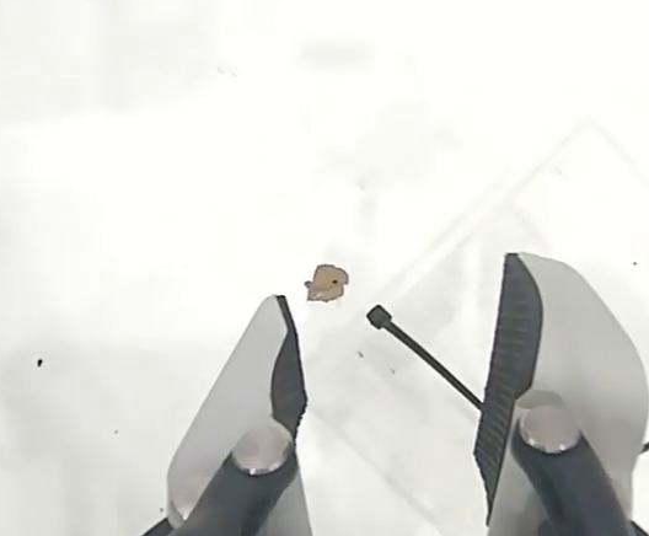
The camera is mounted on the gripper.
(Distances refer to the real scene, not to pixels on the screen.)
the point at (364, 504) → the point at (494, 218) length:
10.7 centimeters
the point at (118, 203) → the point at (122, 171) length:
1.0 centimeters
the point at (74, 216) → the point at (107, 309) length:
3.2 centimeters
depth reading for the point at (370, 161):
20.0 centimeters
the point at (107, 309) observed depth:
21.2 centimeters
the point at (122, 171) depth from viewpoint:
20.9 centimeters
